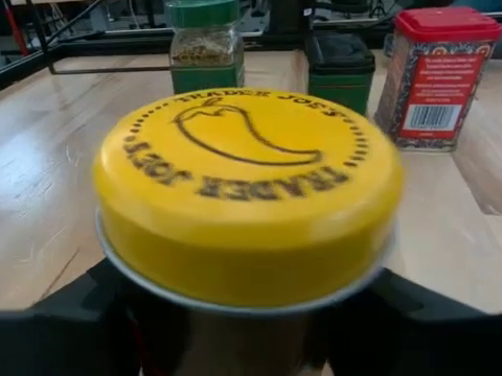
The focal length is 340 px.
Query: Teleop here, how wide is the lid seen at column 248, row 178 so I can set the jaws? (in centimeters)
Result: 4.8 centimeters.
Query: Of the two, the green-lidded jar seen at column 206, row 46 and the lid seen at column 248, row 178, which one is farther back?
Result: The green-lidded jar.
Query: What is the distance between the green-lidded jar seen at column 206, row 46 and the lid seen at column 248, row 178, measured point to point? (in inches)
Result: 6.5 inches.
